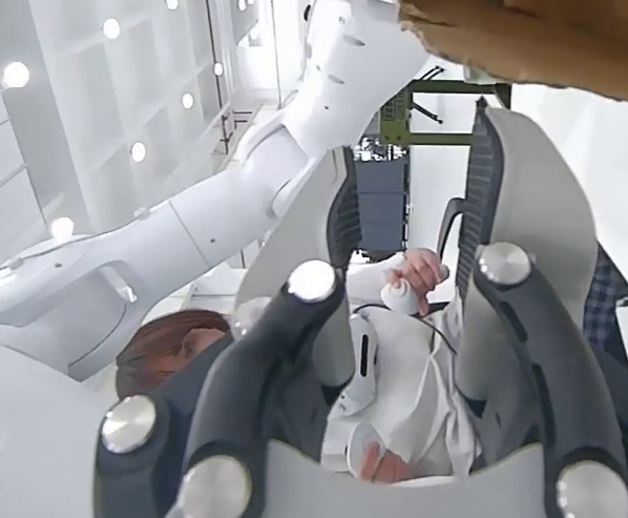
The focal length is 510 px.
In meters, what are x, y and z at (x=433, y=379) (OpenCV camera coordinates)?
(0.199, 0.200, 0.862)

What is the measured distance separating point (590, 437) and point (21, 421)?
39.3cm

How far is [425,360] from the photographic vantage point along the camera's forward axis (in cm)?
88.9

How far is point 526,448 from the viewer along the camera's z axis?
71 millimetres

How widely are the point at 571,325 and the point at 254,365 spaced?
0.047 m

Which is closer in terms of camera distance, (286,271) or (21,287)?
(286,271)

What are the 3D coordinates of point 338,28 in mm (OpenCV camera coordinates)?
(16, -183, 382)

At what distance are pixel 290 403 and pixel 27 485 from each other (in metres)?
0.334

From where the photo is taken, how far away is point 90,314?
1.790 ft

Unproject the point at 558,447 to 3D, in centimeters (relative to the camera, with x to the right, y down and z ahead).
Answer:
(3.0, 2.4, 6.1)

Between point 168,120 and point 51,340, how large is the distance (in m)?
6.192

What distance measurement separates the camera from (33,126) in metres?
4.794

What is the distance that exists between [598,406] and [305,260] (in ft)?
0.179

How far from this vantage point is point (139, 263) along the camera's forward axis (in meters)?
0.553

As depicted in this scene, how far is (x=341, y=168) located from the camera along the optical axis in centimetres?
11.4

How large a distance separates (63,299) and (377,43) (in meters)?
0.373

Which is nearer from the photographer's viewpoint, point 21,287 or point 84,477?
point 84,477

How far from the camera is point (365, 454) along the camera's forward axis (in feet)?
2.823

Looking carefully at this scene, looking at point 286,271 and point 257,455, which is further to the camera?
point 286,271

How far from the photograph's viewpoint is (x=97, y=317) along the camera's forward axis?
0.550 metres

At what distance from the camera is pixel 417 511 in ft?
0.203

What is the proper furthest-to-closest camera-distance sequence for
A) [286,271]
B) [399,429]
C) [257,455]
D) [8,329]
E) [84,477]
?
[399,429] → [8,329] → [84,477] → [286,271] → [257,455]

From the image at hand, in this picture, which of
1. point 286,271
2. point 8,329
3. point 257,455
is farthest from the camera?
point 8,329
